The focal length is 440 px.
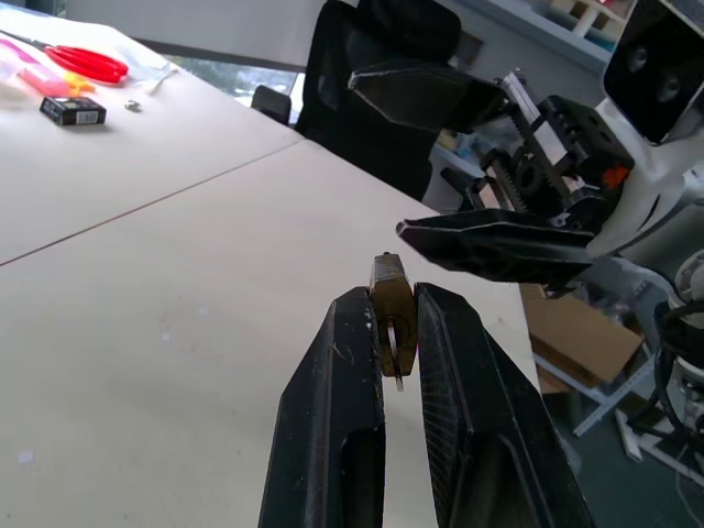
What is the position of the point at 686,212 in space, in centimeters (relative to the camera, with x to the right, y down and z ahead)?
(15.8, -2.5, 20.2)

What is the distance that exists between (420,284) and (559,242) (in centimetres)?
8.3

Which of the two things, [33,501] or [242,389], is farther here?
[242,389]

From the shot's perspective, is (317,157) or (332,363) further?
(317,157)

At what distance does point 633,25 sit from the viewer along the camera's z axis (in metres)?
0.152

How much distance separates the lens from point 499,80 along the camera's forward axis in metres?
0.192

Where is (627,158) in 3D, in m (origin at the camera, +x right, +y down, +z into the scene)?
(0.104, -0.041, 0.162)

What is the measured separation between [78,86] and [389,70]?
419 mm

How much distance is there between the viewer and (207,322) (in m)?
0.278

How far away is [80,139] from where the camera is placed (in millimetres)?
383

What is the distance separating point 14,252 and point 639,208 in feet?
1.071

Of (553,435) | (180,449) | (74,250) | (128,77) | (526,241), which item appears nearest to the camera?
(553,435)

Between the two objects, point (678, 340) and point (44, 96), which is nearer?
point (678, 340)

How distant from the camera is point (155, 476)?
0.629ft

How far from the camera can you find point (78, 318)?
0.780ft

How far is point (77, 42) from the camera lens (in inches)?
21.22

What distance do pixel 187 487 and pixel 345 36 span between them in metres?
1.170

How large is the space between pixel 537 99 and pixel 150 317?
0.238 metres

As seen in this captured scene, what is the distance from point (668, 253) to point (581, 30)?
1319mm

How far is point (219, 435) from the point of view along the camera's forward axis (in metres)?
0.221

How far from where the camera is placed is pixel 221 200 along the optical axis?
406mm

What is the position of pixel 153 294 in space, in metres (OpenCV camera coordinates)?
(-0.127, 0.018, 0.277)

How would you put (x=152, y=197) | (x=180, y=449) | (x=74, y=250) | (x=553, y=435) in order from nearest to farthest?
1. (x=553, y=435)
2. (x=180, y=449)
3. (x=74, y=250)
4. (x=152, y=197)
